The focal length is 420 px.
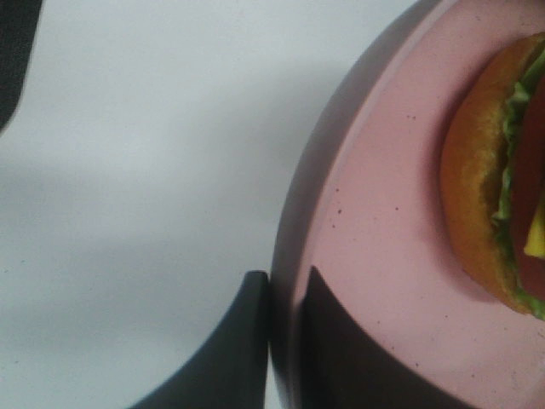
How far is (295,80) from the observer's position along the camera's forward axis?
10.12 inches

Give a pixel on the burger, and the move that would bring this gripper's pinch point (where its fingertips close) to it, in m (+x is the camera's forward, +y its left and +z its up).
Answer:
(485,179), offset (0.014, -0.066, 0.034)

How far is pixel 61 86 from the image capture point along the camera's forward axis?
198mm

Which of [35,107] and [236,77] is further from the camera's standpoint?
[236,77]

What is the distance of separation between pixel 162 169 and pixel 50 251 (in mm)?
69

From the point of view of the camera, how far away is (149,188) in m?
0.23

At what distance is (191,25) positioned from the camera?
21.8 cm

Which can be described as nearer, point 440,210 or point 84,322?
point 440,210

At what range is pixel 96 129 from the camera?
21.1cm

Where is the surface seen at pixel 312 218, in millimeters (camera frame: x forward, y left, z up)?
(90, -8, -6)

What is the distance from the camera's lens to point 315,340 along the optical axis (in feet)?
0.27

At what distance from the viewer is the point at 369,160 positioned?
0.13 metres

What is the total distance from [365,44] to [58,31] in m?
0.18

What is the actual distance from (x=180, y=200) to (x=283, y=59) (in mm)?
101

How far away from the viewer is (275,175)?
0.27 m

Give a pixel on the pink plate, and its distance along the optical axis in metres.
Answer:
(375, 221), 0.132 metres

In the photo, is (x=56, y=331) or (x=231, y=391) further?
(x=56, y=331)

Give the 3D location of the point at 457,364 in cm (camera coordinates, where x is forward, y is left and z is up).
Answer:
(15.5, -6.7, -6.3)

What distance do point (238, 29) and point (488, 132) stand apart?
146 millimetres
